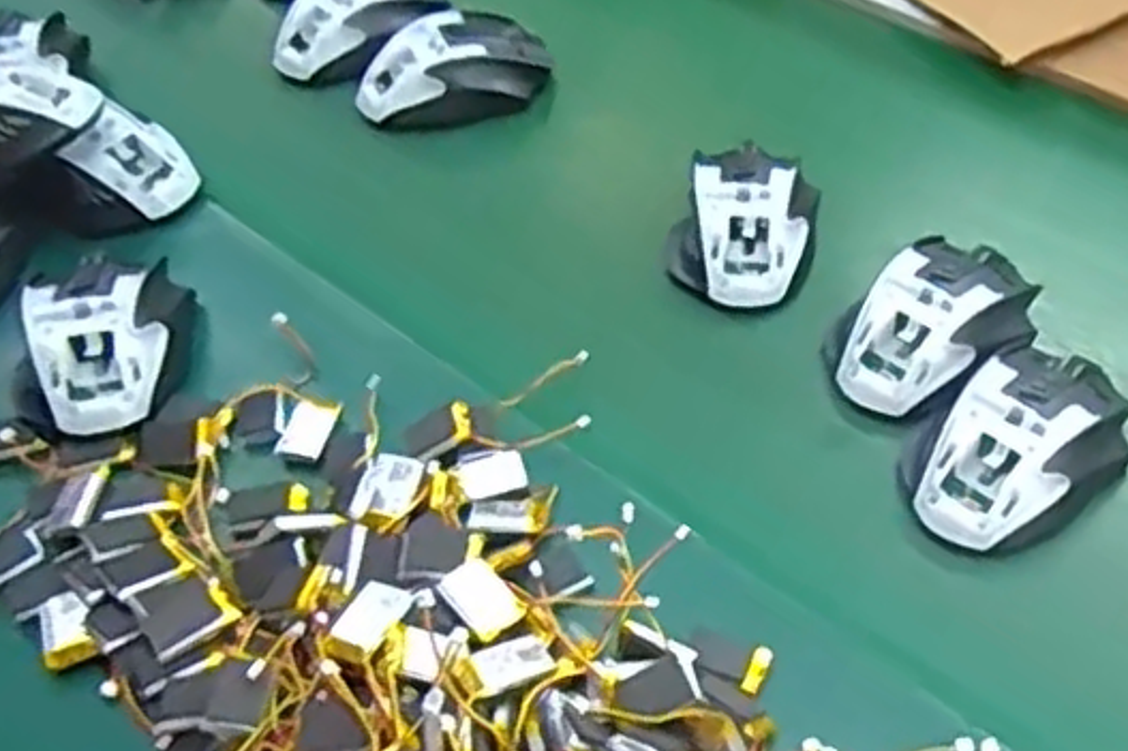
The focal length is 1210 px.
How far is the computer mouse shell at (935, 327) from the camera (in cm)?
57.0
